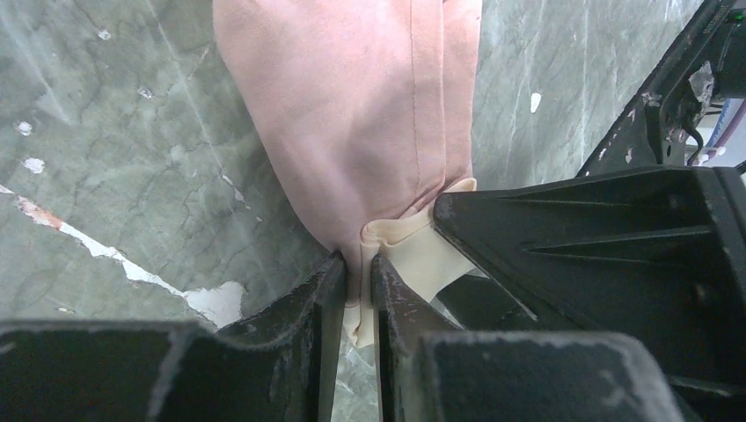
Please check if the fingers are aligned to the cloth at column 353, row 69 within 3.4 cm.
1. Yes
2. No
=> 2.
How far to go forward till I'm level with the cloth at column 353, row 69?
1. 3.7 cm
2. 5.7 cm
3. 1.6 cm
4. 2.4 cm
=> 1.
